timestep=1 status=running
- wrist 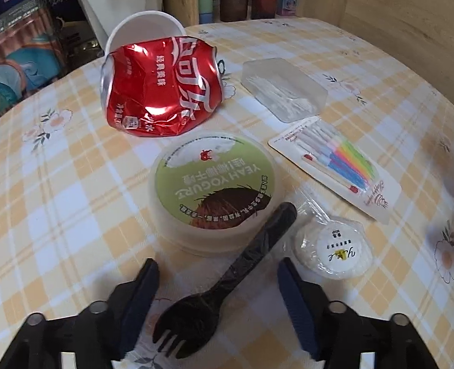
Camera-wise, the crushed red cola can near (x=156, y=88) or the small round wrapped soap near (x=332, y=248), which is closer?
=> small round wrapped soap
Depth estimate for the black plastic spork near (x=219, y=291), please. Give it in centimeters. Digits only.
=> 11.1
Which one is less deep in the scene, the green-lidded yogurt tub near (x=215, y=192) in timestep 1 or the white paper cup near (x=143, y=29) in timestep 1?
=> green-lidded yogurt tub
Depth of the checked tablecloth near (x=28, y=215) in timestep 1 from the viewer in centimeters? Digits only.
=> 13.5
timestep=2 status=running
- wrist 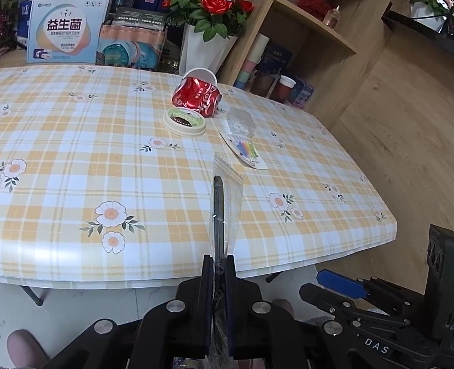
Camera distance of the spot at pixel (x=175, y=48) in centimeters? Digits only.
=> 80.7
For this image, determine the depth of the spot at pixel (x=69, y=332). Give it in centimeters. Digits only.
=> 45.0
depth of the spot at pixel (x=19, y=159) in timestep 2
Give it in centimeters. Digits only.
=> 23.9
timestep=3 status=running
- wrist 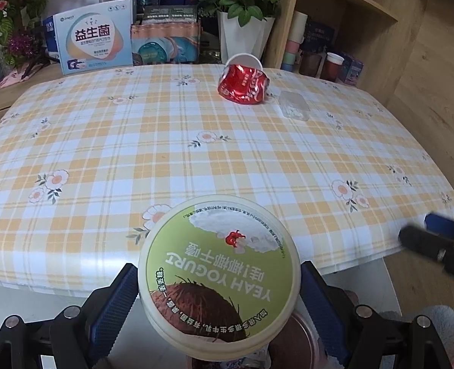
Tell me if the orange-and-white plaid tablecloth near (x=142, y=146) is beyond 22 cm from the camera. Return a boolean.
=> True
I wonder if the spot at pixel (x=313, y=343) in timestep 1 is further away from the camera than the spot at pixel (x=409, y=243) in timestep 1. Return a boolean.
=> False
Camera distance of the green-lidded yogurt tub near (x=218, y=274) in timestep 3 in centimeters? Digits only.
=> 10.1
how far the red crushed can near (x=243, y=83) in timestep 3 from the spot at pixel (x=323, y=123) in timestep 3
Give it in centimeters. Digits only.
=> 19.0
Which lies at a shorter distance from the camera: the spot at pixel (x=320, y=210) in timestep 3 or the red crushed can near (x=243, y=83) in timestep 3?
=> spot at pixel (x=320, y=210) in timestep 3
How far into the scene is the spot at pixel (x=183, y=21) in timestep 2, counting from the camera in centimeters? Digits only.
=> 55.5
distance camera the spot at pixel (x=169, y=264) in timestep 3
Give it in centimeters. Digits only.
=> 10.1
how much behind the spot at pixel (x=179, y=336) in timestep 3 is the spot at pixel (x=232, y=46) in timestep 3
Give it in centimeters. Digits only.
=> 54.2
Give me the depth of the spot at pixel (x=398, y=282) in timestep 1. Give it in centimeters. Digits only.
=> 11.8
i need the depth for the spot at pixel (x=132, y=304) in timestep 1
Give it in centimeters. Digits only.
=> 7.8
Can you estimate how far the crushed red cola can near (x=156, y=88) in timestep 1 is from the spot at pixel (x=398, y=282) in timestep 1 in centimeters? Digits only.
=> 23.3
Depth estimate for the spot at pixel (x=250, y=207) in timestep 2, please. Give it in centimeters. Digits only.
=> 36.0
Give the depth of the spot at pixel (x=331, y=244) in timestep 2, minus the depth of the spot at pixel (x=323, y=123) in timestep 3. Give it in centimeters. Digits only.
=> -8.0
